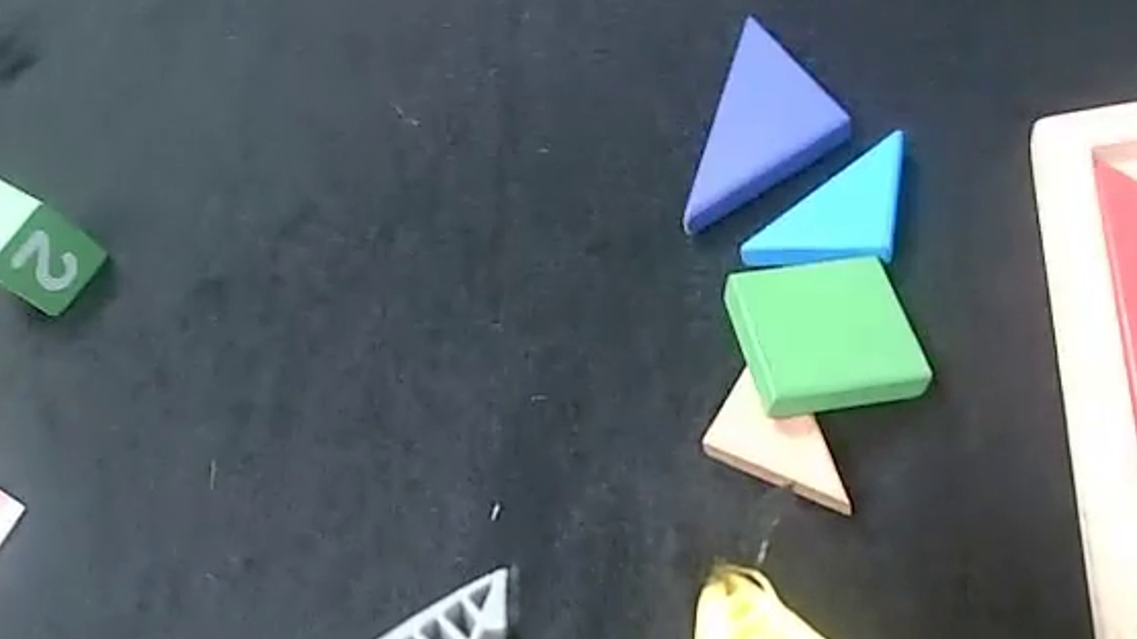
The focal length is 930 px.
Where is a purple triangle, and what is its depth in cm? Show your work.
Location: (769, 117)
Opposite edges: (713, 122), (820, 157)
Size in the image = √((820 − 713)² + (157 − 122)²) = 113 px
Physical size ≈ 2.9 cm
Distance = focal length × physical size ÷ size in the image = 930 × 2.9 ÷ 113 = 23.9 cm
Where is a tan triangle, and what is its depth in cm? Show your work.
Location: (781, 459)
Opposite edges: (720, 408), (841, 481)
Size in the image = √((841 − 720)² + (481 − 408)²) = 141 px
Physical size ≈ 3.0 cm
Distance = focal length × physical size ÷ size in the image = 930 × 3.0 ÷ 141 = 19.8 cm
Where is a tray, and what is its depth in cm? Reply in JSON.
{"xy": [1070, 373], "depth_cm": 18.9}
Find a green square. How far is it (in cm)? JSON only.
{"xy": [826, 332], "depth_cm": 19.5}
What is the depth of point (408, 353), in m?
0.247
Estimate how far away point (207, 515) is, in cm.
24.9
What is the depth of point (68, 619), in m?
0.253
